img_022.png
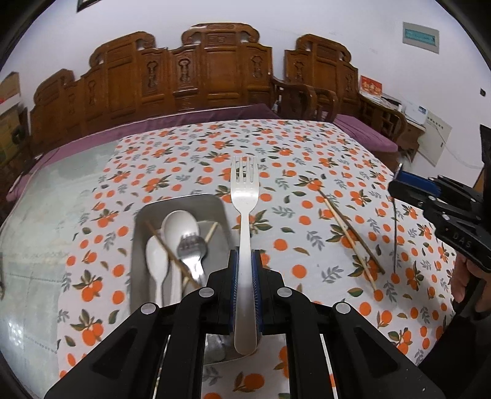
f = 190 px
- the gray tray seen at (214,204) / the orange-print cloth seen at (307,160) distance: 29.4 centimetres
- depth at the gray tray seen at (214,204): 26.2 centimetres
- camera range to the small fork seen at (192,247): 23.4 centimetres
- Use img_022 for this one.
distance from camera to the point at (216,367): 14.8 centimetres
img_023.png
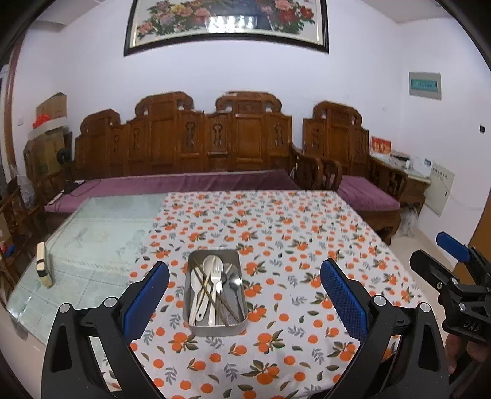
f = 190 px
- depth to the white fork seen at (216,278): 40.8 centimetres
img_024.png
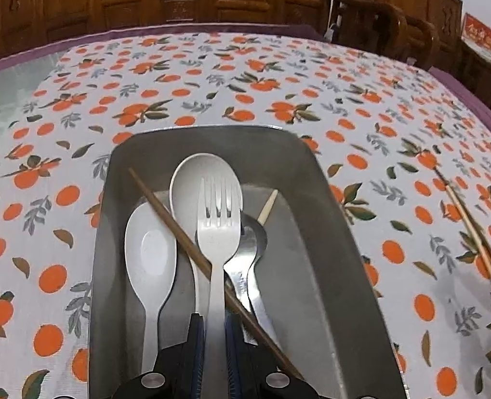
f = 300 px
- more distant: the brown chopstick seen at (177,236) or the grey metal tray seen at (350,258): The brown chopstick
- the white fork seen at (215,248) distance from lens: 15.8 centimetres
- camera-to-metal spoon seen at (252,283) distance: 15.7 centimetres
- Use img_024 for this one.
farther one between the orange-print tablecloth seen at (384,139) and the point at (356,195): The orange-print tablecloth seen at (384,139)
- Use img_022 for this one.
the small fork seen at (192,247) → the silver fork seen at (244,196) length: 11.2 centimetres
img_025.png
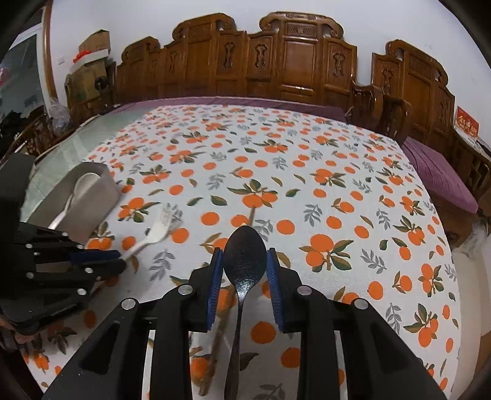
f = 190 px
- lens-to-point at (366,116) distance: 54.7 centimetres
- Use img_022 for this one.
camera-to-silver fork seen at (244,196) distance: 17.0 centimetres
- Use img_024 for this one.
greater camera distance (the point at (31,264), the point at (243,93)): The point at (243,93)
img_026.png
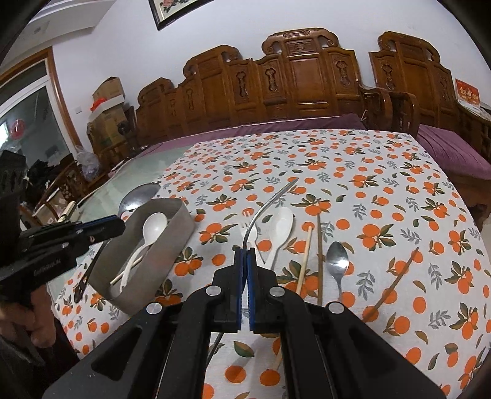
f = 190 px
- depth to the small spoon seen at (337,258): 19.8 centimetres
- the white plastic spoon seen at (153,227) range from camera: 32.7 centimetres
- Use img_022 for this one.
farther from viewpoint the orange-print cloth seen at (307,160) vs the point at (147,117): The point at (147,117)
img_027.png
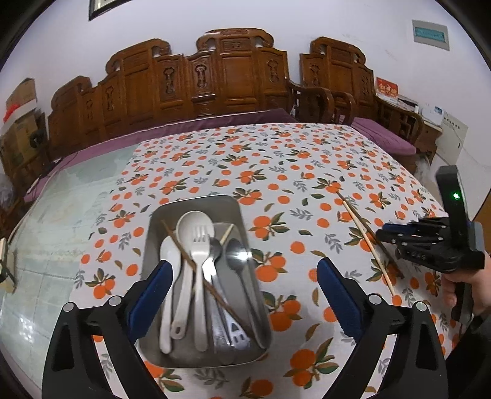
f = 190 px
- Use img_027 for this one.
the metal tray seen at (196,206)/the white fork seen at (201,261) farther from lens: The metal tray
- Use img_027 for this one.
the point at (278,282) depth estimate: 21.8 centimetres
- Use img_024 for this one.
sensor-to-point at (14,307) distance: 13.8 centimetres
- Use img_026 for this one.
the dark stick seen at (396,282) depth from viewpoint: 15.5 centimetres
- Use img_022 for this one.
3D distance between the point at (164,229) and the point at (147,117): 116.0 centimetres
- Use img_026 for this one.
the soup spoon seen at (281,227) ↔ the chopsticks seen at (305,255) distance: 6.3 centimetres
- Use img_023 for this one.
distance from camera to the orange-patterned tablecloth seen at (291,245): 55.6 centimetres
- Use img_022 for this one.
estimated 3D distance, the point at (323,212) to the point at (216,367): 29.2 centimetres
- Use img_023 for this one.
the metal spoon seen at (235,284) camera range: 42.5 centimetres
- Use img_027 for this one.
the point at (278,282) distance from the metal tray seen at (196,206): 15.2 centimetres
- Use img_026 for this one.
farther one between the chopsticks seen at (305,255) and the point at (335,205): The point at (335,205)
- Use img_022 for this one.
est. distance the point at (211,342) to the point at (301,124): 70.7 centimetres
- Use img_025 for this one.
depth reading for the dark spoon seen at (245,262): 10.8 centimetres
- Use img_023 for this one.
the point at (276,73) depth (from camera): 123.3 centimetres
